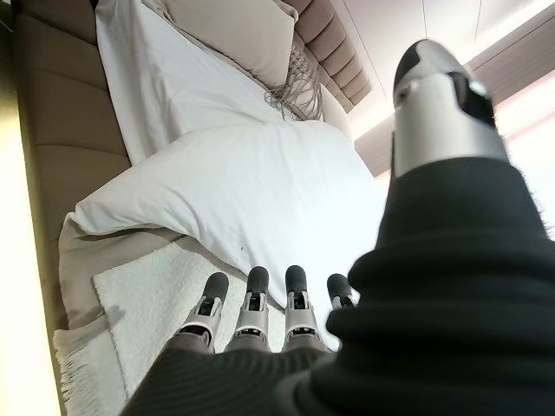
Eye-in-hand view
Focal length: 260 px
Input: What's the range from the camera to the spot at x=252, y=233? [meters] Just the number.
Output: 0.412
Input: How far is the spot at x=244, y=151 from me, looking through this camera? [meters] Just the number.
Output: 0.529
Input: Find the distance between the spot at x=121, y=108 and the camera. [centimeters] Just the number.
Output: 66.2
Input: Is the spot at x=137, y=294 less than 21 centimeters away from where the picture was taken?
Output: No
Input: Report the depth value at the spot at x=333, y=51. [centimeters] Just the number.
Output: 151.1
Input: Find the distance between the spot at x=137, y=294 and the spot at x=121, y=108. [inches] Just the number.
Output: 19.6
